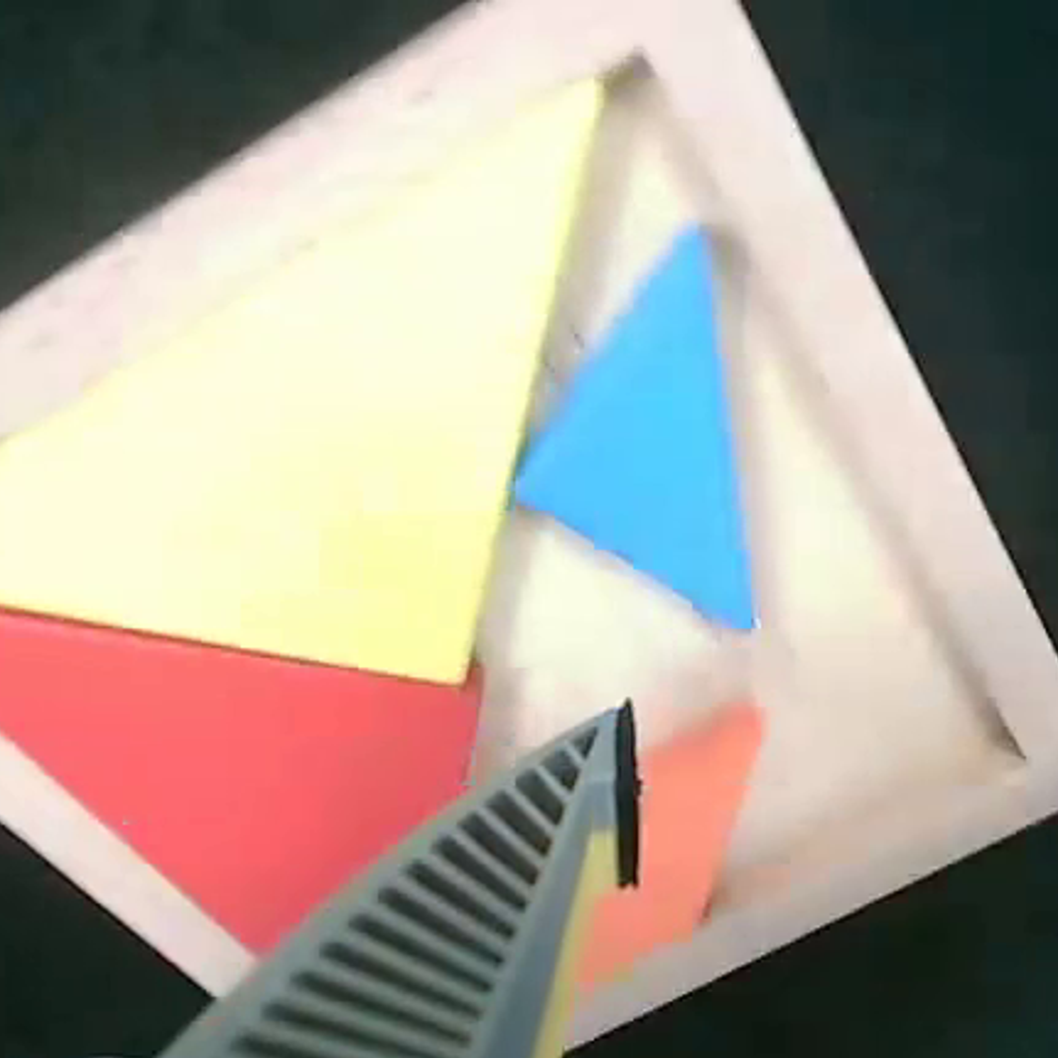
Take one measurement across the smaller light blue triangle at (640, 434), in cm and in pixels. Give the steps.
Physical size ≈ 2.3 cm
Endpoints: (526, 447), (729, 424)
Size in the image = sqrt((729 - 526)^2 + (447 - 424)^2) = 204 px
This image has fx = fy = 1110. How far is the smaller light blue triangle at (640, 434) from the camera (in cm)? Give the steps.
Depth = focal length * physical size / size in the image = 1110 * 2.3 / 204 = 12.5 cm
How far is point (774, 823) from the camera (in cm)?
15.4
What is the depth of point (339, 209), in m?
0.11
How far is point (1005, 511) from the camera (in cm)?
13.9
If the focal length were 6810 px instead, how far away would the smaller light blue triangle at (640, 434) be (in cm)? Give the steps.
Depth = focal length * physical size / size in the image = 6810 * 2.3 / 204 = 76.8 cm
